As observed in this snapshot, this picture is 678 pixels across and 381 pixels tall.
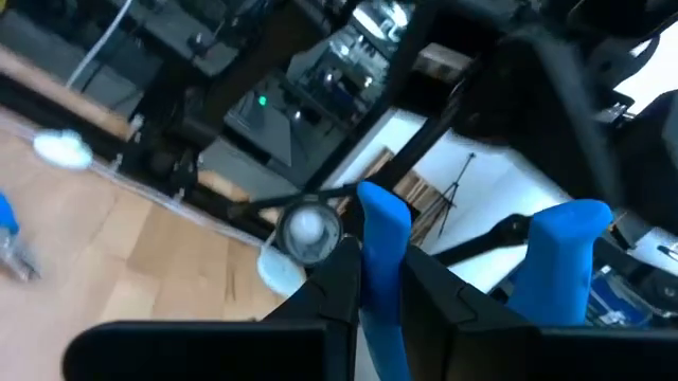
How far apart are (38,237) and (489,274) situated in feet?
12.500

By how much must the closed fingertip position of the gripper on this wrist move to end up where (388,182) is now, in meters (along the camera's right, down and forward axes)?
(0.085, -0.043, 0.600)

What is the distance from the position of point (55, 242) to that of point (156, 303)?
0.430 ft

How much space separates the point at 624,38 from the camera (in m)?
0.170

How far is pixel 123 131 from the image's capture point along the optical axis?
0.654 m

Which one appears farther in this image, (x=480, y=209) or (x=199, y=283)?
(x=480, y=209)

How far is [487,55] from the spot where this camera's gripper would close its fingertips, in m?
0.113

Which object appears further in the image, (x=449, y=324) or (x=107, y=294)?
(x=107, y=294)

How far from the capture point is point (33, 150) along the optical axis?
1.560 feet

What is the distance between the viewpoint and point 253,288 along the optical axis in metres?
0.583

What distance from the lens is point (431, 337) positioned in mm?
69

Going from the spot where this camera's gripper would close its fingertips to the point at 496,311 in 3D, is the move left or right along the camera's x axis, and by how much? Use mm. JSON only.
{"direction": "right", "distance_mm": 18}

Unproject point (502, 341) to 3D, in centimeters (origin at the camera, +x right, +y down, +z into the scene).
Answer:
(2.1, 1.9, 4.5)

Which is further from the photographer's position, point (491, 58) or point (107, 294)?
point (107, 294)

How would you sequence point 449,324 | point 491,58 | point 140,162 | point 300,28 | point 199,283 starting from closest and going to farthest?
point 449,324 → point 491,58 → point 300,28 → point 199,283 → point 140,162

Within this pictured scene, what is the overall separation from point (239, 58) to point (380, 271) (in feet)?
1.586

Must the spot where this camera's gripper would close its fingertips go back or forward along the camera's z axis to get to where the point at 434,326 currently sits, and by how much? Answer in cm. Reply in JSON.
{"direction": "back", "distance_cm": 4.2}

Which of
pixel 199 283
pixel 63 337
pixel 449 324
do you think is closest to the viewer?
pixel 449 324

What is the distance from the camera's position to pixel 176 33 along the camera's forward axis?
3.224 feet

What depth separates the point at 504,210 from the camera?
349.3 centimetres

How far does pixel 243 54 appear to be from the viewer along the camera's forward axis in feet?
1.621

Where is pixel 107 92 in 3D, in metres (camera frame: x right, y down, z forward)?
(-0.626, -0.271, 0.905)

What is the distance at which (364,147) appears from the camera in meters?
3.809

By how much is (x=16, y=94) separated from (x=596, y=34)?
714mm

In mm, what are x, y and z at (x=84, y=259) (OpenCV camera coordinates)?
(-304, 78, 399)

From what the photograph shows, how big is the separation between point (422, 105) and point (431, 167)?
3.946 m

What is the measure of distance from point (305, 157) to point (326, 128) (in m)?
0.397
